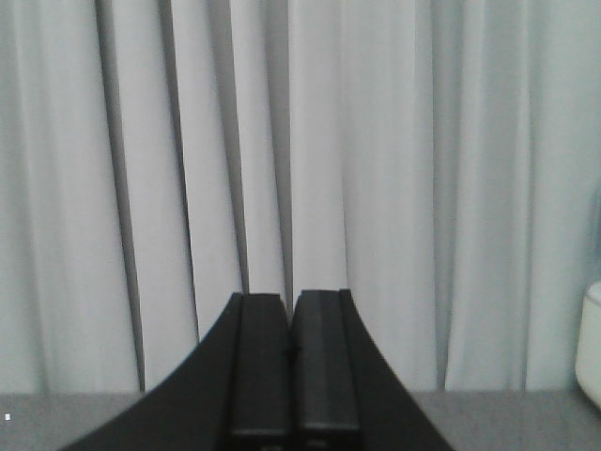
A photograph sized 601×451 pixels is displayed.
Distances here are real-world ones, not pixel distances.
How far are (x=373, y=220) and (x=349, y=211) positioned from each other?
38 millimetres

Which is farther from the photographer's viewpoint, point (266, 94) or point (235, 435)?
point (266, 94)

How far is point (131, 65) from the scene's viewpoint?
0.672 metres

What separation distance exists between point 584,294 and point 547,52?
13.90 inches

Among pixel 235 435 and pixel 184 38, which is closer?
pixel 235 435

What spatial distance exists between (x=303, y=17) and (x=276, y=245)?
0.333 metres

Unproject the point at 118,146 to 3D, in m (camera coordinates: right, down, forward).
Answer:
(-0.264, -0.095, 0.715)

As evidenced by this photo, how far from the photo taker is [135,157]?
696 mm

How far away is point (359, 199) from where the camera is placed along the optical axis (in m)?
0.723

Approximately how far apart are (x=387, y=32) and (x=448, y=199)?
26.0 cm

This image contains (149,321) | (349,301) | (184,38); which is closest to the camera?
(349,301)

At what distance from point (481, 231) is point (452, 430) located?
0.282 m

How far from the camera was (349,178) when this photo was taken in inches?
28.16

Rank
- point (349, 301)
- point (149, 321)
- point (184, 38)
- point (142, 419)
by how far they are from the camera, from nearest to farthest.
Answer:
point (142, 419), point (349, 301), point (184, 38), point (149, 321)

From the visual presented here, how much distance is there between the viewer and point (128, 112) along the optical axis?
2.248 feet

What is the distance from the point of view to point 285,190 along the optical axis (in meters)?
0.707

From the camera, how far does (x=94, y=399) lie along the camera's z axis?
74.2 cm

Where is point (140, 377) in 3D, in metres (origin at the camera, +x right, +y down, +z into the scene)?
(-0.244, 0.275, 0.757)

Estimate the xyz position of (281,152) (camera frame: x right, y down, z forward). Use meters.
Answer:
(-0.014, -0.083, 0.704)

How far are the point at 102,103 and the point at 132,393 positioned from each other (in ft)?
1.501

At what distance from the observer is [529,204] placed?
0.711 metres

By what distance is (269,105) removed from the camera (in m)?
0.697
